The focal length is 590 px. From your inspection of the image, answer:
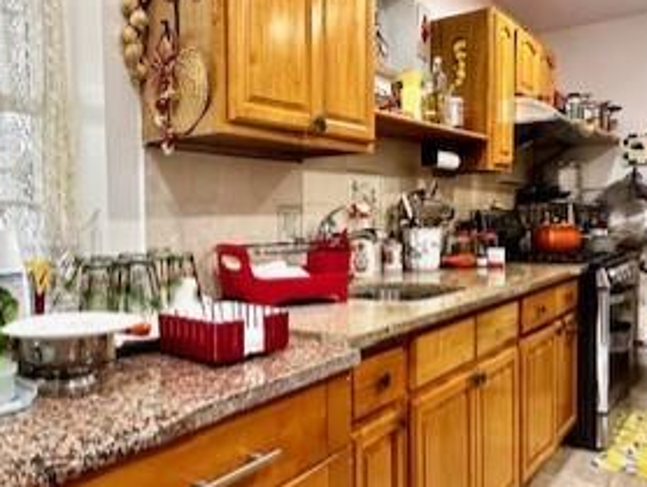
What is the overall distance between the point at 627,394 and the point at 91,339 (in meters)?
3.55

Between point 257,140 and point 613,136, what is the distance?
3402 millimetres

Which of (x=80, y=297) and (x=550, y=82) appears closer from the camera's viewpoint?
(x=80, y=297)

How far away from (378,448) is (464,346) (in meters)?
0.55

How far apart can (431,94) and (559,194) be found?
1721 millimetres

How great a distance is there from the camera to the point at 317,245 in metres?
1.96

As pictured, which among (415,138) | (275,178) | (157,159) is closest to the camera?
(157,159)

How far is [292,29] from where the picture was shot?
1629 mm

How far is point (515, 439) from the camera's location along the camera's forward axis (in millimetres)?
2268

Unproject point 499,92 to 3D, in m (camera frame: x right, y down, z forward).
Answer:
(0.81, -0.73, 3.03)

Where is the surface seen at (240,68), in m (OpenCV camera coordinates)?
(-0.21, -0.43, 1.45)

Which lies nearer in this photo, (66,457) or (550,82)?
(66,457)

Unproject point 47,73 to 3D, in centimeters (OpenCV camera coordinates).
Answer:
(-73, -45, 148)

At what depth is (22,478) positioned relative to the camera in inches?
24.0

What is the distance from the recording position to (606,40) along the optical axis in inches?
174

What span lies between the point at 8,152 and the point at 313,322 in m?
0.88

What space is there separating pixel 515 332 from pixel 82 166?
1612 millimetres

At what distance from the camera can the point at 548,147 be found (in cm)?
452

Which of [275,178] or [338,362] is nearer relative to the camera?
[338,362]

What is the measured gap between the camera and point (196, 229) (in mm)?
1718

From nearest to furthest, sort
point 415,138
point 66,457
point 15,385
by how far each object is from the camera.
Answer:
point 66,457 < point 15,385 < point 415,138

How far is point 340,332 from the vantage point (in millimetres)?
1361

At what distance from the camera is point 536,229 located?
10.8 ft
